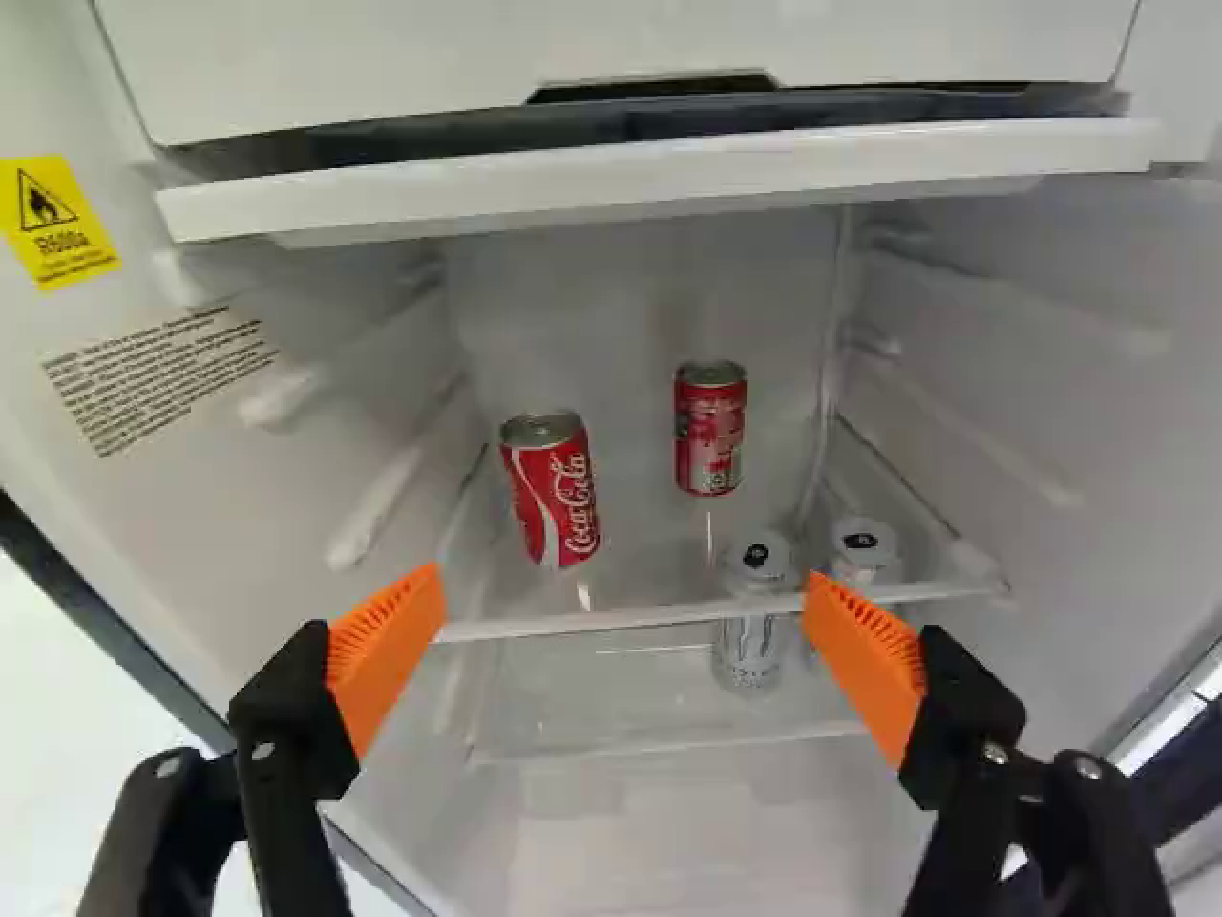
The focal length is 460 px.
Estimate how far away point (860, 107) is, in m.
0.156
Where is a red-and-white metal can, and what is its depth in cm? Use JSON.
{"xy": [545, 447], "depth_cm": 28.4}
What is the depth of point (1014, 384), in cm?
27.0
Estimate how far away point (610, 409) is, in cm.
49.3
